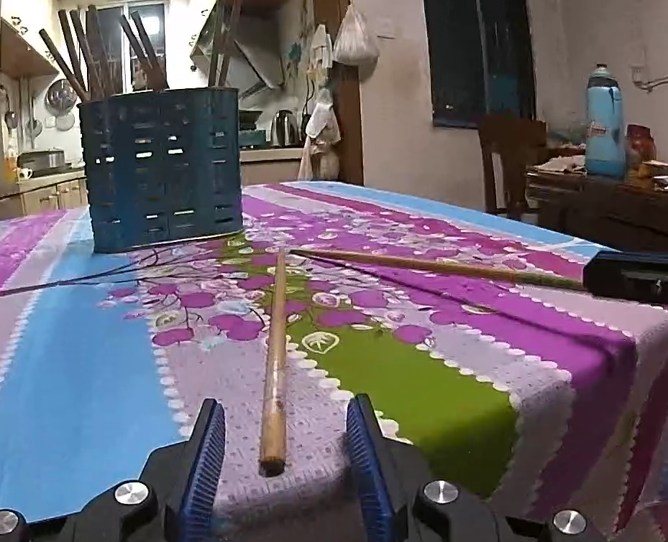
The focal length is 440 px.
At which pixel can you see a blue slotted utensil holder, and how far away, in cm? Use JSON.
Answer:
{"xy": [161, 169], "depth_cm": 35.9}

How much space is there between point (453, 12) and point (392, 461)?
2237 millimetres

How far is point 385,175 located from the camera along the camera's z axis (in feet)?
5.819

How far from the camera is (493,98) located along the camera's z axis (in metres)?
2.061

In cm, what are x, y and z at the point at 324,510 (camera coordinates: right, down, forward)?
(-0.1, 6.5, 10.8)

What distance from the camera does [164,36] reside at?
322.4 cm

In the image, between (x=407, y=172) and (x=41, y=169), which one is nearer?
(x=407, y=172)

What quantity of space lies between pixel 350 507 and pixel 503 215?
2077 millimetres

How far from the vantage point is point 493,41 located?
1983 millimetres

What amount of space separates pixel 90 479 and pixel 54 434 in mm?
31

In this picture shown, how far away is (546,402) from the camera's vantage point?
0.481ft

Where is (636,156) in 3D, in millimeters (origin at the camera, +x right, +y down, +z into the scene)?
(1393, -530, 1632)

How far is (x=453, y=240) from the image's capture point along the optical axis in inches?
14.78

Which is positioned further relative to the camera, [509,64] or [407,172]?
[509,64]

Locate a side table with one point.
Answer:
[666,207]

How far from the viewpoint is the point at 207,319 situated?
8.45 inches

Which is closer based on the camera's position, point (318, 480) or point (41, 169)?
point (318, 480)

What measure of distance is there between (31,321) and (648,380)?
0.341m

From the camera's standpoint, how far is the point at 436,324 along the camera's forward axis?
0.681ft
